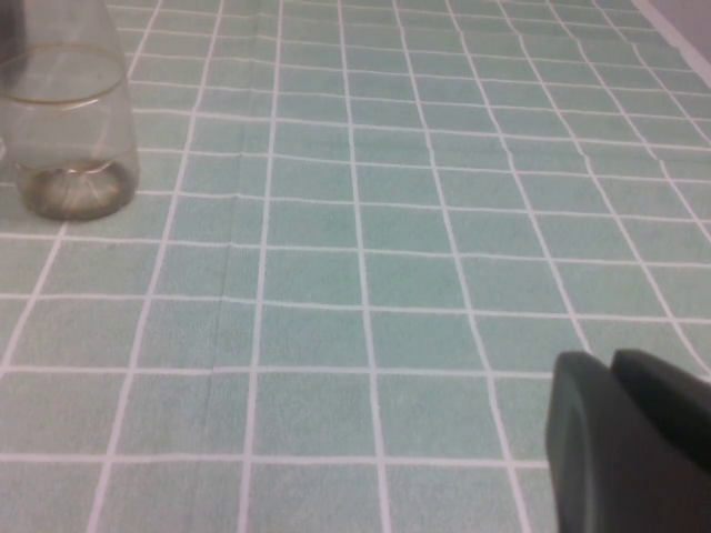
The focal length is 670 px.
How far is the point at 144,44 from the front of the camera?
499 millimetres

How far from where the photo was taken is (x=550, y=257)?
0.356 m

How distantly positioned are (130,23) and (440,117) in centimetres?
25.5

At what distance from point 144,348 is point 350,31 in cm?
35.9

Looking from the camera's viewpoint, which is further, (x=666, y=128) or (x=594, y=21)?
(x=594, y=21)

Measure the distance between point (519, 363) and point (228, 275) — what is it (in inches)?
5.56

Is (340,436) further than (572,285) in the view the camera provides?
No

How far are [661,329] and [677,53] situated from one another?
0.352 m

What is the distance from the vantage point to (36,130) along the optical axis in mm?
307

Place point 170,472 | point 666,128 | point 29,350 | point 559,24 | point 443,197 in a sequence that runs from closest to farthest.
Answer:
1. point 170,472
2. point 29,350
3. point 443,197
4. point 666,128
5. point 559,24

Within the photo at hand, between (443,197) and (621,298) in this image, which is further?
(443,197)

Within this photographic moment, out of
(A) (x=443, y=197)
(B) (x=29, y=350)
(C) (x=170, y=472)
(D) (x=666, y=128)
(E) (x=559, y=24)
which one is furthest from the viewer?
(E) (x=559, y=24)

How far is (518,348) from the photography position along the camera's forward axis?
305 millimetres

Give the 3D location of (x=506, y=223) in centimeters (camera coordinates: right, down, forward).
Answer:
(8.5, -3.2, 37.5)

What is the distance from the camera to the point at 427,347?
30.0 centimetres

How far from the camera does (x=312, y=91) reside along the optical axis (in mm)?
467

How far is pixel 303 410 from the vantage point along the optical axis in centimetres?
26.9

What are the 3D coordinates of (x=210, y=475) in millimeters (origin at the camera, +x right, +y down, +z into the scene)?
(-52, 70, 244)

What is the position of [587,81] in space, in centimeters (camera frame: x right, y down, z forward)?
(17.7, -15.2, 51.6)

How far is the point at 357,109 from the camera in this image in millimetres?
454

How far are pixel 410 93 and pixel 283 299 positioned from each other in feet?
0.744

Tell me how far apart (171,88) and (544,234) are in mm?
263

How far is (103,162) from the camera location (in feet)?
1.081
